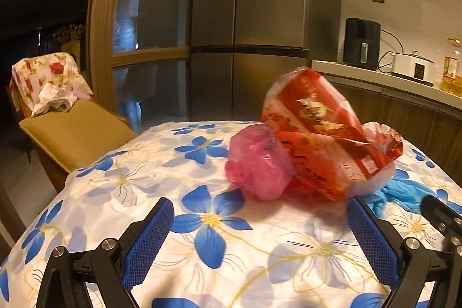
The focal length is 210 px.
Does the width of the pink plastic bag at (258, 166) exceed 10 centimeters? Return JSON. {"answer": false}
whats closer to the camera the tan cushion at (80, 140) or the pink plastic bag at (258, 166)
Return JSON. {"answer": "pink plastic bag"}
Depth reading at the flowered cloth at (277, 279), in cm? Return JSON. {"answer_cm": 14.7}
